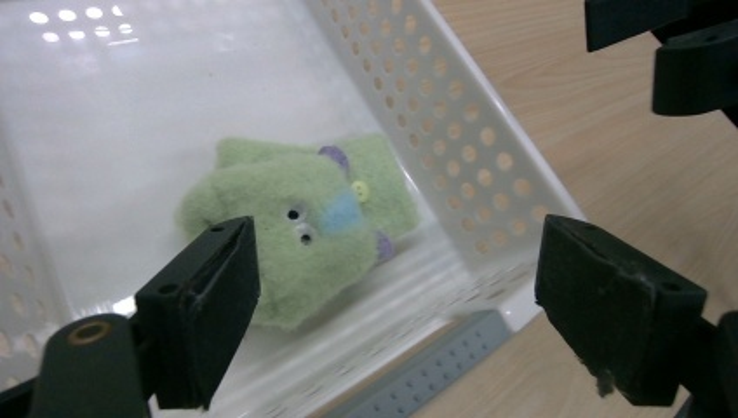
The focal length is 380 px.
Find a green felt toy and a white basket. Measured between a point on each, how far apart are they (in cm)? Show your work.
Green felt toy: at (324, 195), depth ~ 15.8 cm
White basket: at (136, 79), depth ~ 21.3 cm
Difference across the image ~ 13.3 cm
Depth difference = 21.3 - 15.8 = 5.5 cm
Distance = sqrt(difference across the image**2 + depth difference**2) = sqrt(13.3**2 + 5.5**2) = 14.4 cm
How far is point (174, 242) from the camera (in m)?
0.19
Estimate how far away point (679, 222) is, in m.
0.31
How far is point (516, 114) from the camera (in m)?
0.31
